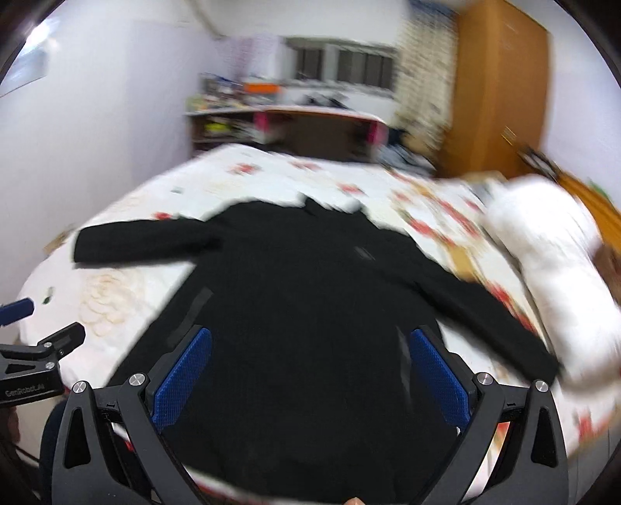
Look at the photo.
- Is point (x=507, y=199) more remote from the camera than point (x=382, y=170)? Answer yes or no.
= no
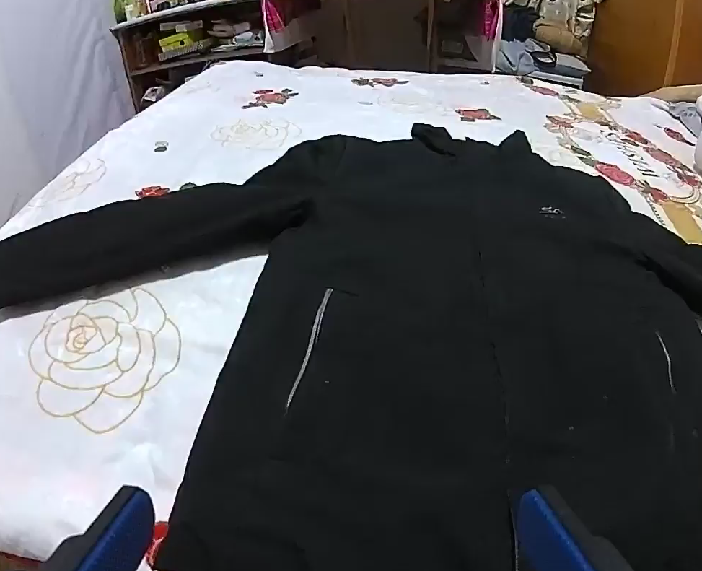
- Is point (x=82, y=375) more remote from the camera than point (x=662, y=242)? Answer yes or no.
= no
